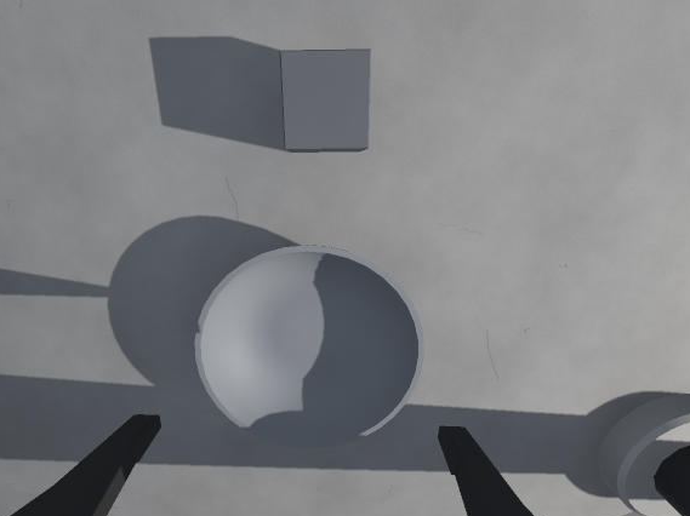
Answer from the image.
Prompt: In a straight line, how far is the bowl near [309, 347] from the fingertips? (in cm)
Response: 8.6cm

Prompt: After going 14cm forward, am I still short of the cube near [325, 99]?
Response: no

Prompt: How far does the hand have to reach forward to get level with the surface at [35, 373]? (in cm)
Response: 8.2cm

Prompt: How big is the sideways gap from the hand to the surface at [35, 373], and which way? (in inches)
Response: 6.9in left

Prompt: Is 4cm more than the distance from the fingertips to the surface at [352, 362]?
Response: no

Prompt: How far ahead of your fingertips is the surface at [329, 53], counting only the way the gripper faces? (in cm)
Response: 5.8cm

